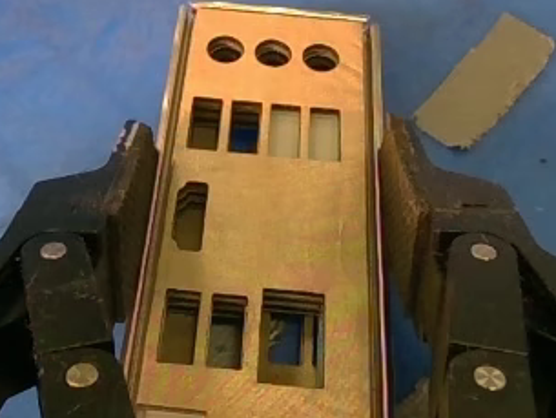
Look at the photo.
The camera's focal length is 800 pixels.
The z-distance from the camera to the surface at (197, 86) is 0.180 metres.
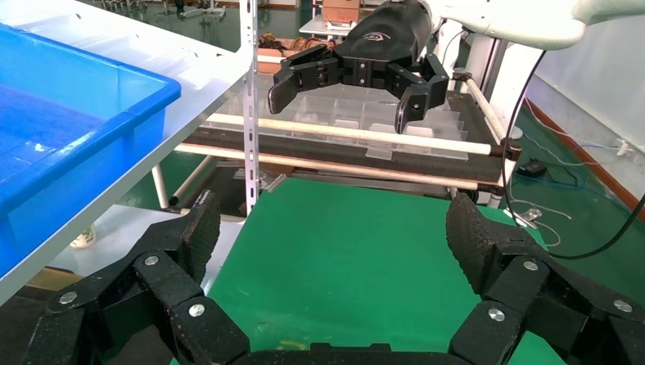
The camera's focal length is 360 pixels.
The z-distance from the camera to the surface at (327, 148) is 1.071 metres.
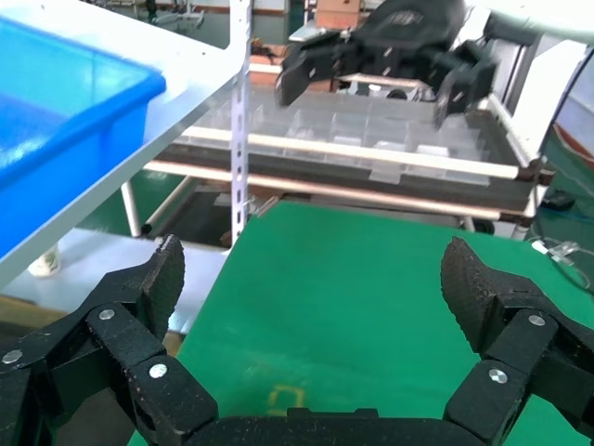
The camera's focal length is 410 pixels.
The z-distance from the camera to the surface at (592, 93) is 3.061 metres.
